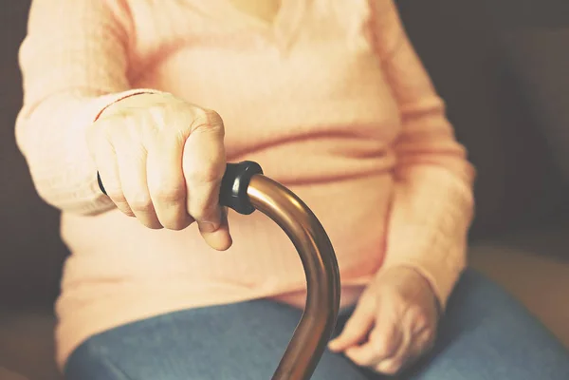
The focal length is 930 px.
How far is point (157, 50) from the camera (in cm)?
89.0
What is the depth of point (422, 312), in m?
0.89
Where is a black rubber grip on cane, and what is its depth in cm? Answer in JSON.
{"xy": [229, 185], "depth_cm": 62.2}
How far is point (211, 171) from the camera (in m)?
0.62
